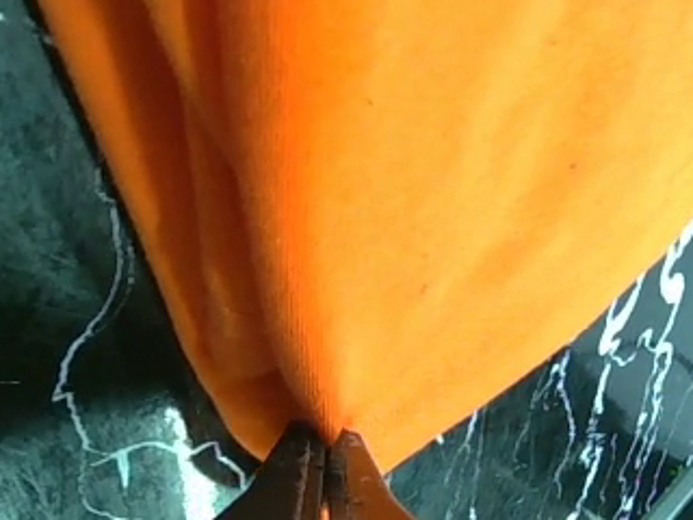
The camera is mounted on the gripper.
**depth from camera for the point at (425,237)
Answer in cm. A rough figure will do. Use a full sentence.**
The point at (425,237) has a depth from the camera of 16 centimetres.

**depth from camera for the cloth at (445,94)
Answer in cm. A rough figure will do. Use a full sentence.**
The cloth at (445,94) has a depth from the camera of 15 centimetres.

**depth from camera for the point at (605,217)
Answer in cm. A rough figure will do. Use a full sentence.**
The point at (605,217) has a depth from the camera of 21 centimetres.

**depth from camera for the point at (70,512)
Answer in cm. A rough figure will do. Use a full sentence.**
The point at (70,512) has a depth from the camera of 13 centimetres.

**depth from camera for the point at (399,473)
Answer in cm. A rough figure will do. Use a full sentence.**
The point at (399,473) has a depth from the camera of 21 centimetres.

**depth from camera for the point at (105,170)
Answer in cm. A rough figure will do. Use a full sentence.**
The point at (105,170) has a depth from the camera of 11 centimetres.

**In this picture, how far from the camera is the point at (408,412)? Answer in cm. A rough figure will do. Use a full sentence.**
Measured from the camera, the point at (408,412) is 18 centimetres away.

